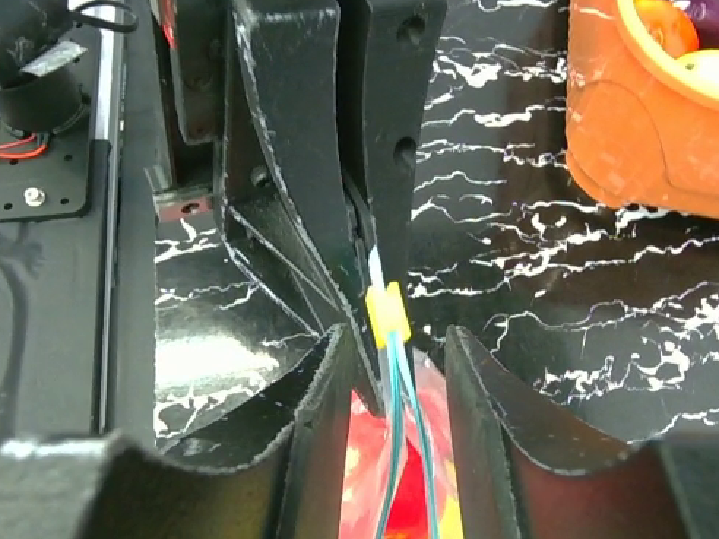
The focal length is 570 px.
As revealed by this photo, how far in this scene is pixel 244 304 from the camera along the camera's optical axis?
0.43 meters

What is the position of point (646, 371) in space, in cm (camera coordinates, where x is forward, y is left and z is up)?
(41.7, -21.8, -7.8)

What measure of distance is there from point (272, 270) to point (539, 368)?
28.3cm

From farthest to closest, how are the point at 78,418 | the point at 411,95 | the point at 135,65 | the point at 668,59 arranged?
1. the point at 135,65
2. the point at 78,418
3. the point at 668,59
4. the point at 411,95

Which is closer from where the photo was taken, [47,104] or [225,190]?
[225,190]

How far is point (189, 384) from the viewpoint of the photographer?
0.41m

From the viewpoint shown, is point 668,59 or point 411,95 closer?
point 411,95

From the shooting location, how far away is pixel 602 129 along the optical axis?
15.80 inches

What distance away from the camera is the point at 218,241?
0.45 metres

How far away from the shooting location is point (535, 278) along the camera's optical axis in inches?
17.54

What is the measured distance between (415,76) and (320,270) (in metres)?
0.06

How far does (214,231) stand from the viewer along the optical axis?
0.46 metres

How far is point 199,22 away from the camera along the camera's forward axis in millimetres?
124

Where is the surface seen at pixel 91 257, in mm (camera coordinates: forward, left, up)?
(443, 200, 9)

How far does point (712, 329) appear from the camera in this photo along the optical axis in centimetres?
43.1

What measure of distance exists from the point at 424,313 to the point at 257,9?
0.34 m

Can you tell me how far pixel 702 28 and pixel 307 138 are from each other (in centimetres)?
41.0

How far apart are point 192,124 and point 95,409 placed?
31.3 centimetres

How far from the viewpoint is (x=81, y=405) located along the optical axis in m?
0.40

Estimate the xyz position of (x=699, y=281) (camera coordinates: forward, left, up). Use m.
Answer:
(0.448, -0.279, -0.010)

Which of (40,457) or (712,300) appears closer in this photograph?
(40,457)

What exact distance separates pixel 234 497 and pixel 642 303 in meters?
0.46

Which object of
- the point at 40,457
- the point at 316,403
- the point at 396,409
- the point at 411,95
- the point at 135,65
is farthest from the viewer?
the point at 135,65
